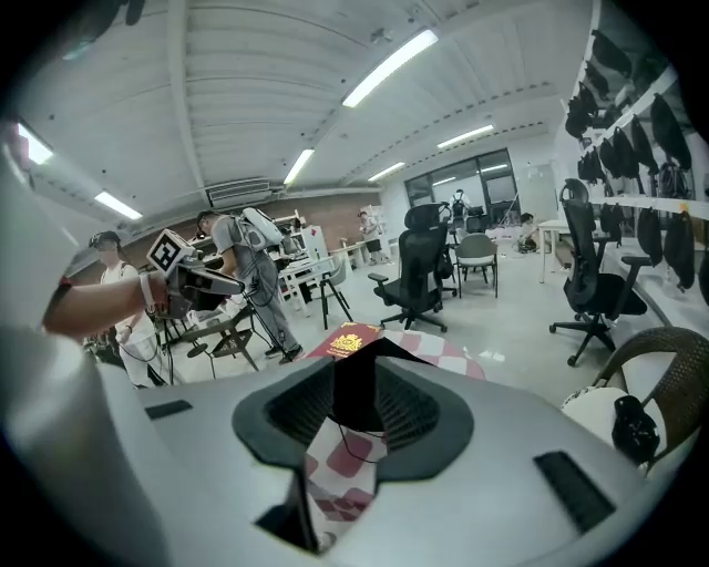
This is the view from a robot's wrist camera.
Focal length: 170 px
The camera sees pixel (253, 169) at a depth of 2.68 m.
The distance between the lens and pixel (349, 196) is 5.12 m.
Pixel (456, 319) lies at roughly 1.51 m from the camera.
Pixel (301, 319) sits 2.54 m from the camera.
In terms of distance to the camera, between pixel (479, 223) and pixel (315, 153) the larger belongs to pixel (315, 153).
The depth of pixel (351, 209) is 5.20 m.
